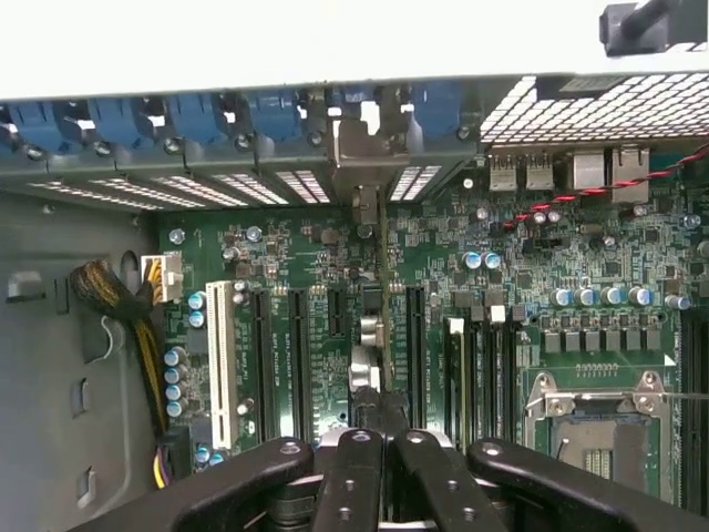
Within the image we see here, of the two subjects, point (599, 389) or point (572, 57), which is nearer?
point (572, 57)

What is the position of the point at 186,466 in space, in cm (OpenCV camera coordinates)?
(-8.8, 10.2, 22.8)

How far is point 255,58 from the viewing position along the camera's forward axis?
0.08 meters

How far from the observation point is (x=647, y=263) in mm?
226

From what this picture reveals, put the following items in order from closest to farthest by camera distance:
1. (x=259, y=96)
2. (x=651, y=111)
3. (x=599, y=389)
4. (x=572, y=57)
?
(x=572, y=57) → (x=259, y=96) → (x=651, y=111) → (x=599, y=389)

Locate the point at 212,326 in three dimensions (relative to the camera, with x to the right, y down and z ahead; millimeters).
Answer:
(-72, 28, 222)

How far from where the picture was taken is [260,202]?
8.29 inches

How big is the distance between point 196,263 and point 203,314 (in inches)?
1.10

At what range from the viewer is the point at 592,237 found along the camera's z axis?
22.7cm

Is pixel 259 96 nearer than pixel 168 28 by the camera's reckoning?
No

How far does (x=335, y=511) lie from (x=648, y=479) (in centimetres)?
23.3

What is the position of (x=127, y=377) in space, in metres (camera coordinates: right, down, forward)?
(-0.111, 0.052, 0.213)

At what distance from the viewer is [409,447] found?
105mm

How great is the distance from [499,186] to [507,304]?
62 mm

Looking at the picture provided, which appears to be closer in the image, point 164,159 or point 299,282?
point 164,159

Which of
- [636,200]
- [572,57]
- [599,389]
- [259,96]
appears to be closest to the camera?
[572,57]

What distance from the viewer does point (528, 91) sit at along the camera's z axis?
13.0 centimetres

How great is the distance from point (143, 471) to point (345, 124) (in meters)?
0.21

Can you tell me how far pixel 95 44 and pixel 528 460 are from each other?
12.2cm

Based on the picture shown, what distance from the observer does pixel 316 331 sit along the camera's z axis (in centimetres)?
23.3

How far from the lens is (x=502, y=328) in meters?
0.23

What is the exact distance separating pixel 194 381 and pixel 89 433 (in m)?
0.06

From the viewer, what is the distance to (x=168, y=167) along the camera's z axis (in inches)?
4.88
